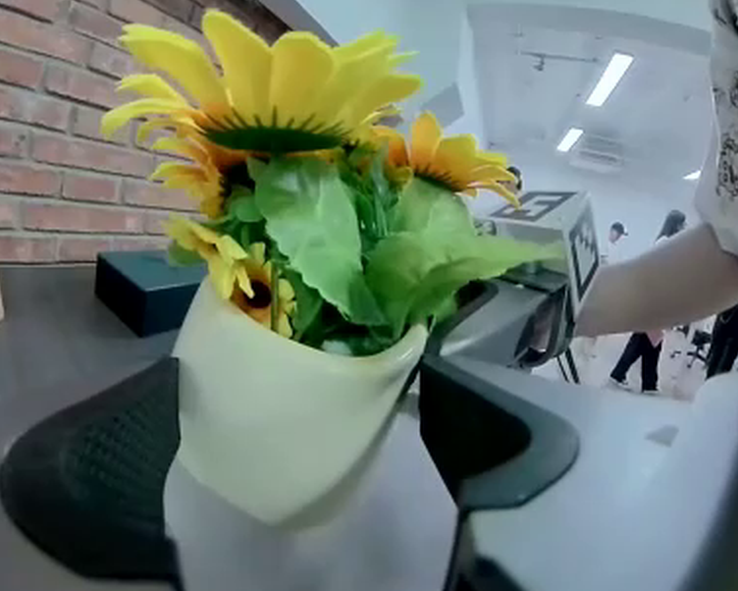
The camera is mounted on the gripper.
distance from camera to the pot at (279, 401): 7 cm
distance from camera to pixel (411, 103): 117 cm
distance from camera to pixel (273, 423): 7 cm
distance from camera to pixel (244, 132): 6 cm
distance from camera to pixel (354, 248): 8 cm
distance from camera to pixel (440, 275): 8 cm
